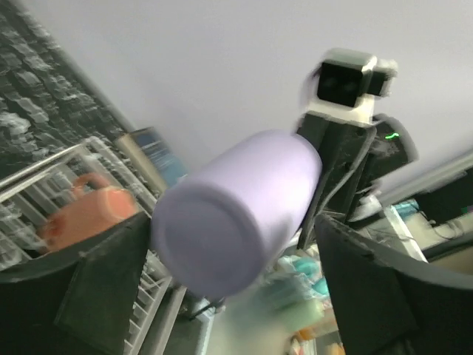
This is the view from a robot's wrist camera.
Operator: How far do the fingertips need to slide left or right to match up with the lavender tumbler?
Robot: 0.3 cm left.
